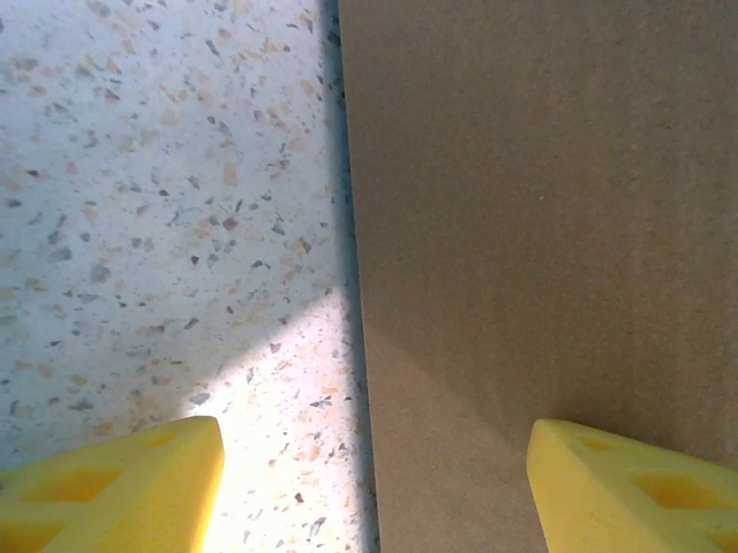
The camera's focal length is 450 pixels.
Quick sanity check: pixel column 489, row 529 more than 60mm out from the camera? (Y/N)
Y
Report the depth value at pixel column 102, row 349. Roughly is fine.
about 88mm
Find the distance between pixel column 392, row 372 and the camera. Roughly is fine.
about 121mm
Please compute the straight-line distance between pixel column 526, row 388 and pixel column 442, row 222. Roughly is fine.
about 41mm
